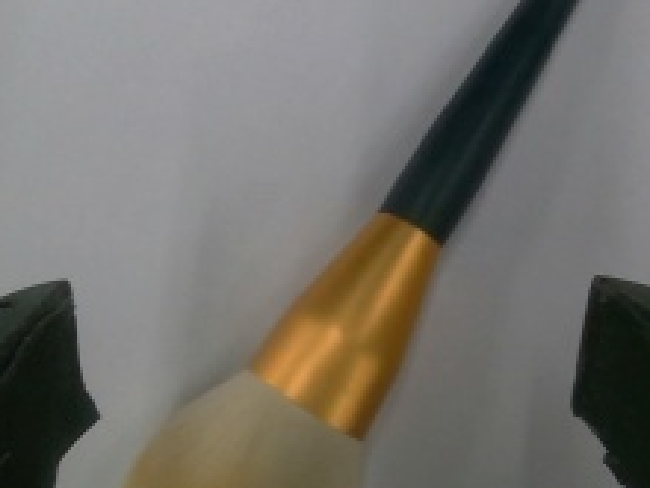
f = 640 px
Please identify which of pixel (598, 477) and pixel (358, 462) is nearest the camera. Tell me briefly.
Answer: Pretty sure it's pixel (358, 462).
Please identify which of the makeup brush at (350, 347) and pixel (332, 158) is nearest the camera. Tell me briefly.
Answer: Pretty sure it's the makeup brush at (350, 347).
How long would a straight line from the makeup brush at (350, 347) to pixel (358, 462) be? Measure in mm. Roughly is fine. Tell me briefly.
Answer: Close to 25 mm.
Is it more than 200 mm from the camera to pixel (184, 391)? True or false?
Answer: False
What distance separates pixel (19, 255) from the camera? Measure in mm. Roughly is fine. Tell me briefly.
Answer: The camera is 148 mm from pixel (19, 255).
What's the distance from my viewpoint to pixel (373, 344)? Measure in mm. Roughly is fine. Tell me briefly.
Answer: Approximately 133 mm.
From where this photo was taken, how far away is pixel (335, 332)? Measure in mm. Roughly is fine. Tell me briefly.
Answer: Looks like 131 mm.
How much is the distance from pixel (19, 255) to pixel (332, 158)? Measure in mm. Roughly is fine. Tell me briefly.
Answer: Approximately 79 mm.
